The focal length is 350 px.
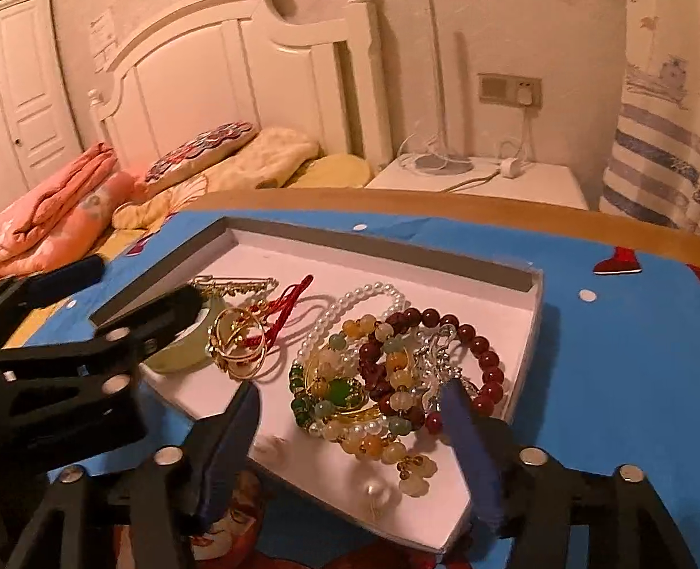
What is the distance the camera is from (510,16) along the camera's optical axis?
2.123 feet

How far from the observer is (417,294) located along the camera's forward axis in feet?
0.788

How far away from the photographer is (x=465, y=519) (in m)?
0.098

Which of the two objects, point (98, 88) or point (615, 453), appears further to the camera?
point (98, 88)

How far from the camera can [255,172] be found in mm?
862

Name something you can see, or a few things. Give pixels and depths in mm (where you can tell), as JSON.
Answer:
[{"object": "striped curtain", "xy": [683, 92]}, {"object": "shallow white tray", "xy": [522, 316], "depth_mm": 206}, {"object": "white nightstand", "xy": [533, 192], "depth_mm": 695}]

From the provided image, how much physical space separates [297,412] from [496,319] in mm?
133

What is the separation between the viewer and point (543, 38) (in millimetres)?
645

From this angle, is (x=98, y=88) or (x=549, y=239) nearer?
(x=549, y=239)

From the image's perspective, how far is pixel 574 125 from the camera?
2.447 ft

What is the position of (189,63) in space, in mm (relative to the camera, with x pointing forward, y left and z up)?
(1031, 592, 826)

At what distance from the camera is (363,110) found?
0.930 meters

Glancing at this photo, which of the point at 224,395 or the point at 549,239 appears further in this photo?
the point at 549,239

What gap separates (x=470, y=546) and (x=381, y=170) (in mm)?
965

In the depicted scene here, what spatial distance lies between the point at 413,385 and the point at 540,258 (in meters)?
0.169

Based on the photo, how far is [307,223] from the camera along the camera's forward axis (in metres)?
0.346

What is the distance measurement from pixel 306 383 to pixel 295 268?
12.4cm

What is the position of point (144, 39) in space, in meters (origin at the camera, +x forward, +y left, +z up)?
(1.001, 0.833, 1.009)
